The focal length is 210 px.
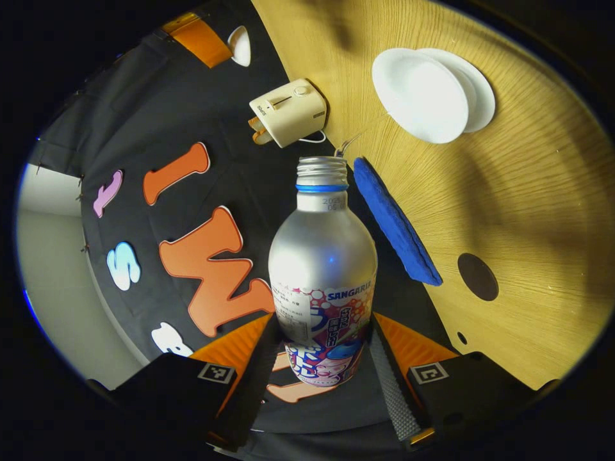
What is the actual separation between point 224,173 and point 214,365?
1.927 feet

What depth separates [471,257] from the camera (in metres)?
0.210

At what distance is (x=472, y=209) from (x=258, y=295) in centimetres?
52.1

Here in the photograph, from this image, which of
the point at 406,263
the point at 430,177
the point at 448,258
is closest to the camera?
the point at 430,177

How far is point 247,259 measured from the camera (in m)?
0.534

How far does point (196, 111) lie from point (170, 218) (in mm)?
395

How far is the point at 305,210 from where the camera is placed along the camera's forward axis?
10.1 cm

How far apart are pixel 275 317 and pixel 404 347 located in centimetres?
8.9

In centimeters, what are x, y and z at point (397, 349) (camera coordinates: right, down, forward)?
(4.8, 7.3, 8.5)

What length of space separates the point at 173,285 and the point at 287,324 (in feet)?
2.068

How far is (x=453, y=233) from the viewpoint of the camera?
0.770 ft

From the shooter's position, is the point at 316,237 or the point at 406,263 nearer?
the point at 316,237

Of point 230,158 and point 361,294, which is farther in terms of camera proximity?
point 230,158

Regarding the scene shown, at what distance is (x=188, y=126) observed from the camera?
476mm

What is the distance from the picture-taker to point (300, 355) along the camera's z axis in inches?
4.30

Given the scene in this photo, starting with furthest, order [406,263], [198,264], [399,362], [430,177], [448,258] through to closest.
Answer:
[198,264]
[406,263]
[448,258]
[430,177]
[399,362]

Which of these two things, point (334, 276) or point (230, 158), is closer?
point (334, 276)

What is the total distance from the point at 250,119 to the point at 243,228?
365 millimetres

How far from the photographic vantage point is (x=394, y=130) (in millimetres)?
238

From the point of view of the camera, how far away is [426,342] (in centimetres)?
8.4

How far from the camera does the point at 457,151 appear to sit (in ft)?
0.482

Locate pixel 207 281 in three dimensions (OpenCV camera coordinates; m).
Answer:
(-0.291, 0.165, 0.529)

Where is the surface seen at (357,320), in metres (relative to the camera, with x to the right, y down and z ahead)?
(0.028, 0.057, 0.102)
